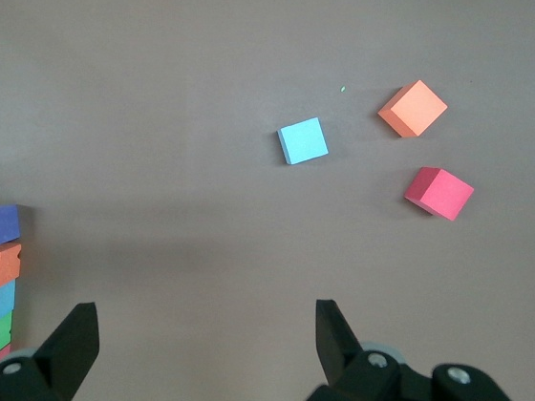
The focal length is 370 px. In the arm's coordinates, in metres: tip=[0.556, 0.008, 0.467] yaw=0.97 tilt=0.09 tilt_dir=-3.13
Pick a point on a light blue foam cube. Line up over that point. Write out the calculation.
Light blue foam cube: pixel (302, 138)
Spot straight below the gripper: (237, 197)
Error right in the picture ≈ 0.101 m
Error up in the picture ≈ 0.095 m
Picture right, in the arm's axes = (cos(yaw), sin(yaw)) = (cos(0.97), sin(0.97)) = (0.565, 0.825)
Picture up, in the arm's axes = (-sin(yaw), cos(yaw)) = (-0.825, 0.565)
Move = error right · picture right + error up · picture up = 0.101 · (0.565, 0.825) + 0.095 · (-0.825, 0.565) = (-0.021, 0.137) m
Goal = tip + move = (0.556, 0.008) + (-0.021, 0.137) = (0.535, 0.145) m
Distance to move = √((-0.021)² + 0.137²) = 0.139 m
Lined up before the move (within 0.02 m)? 0.139 ≥ 0.02, so no
